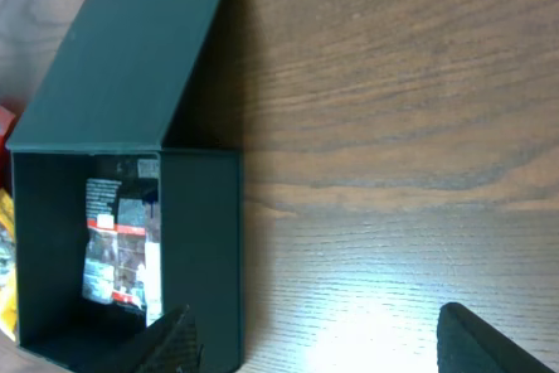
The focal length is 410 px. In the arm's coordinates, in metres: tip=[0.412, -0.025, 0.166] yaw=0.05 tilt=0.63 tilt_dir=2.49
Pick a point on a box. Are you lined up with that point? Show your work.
Box: at (102, 114)
Spot straight below the gripper: (455, 234)
Error right in the image ≈ -0.241 m
Error up in the image ≈ 0.079 m
Image right, in the arm's axes = (cos(yaw), sin(yaw)) = (cos(0.05), sin(0.05)) = (0.999, 0.050)
Image up, in the arm's axes = (-sin(yaw), cos(yaw)) = (-0.050, 0.999)
Move = error right × image right + error up × image up = -0.241 × (0.999, 0.050) + 0.079 × (-0.050, 0.999) = (-0.245, 0.067) m
Target = tip + move = (0.412, -0.025) + (-0.245, 0.067) = (0.167, 0.042) m
Length of the move = √((-0.245)² + 0.067²) = 0.254 m
Lined up (within 0.02 m)? 0.254 ≥ 0.02, so no
